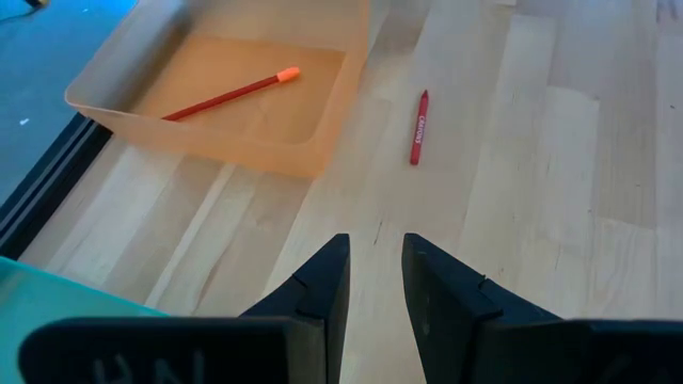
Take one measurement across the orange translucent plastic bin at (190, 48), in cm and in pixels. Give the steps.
Physical size ≈ 27.5 cm
Opposite edges: (68, 88), (355, 88)
Apparent size = 355 - 68 = 287 px
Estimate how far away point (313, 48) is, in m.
0.405
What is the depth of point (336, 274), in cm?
7.8
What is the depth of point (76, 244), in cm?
32.4
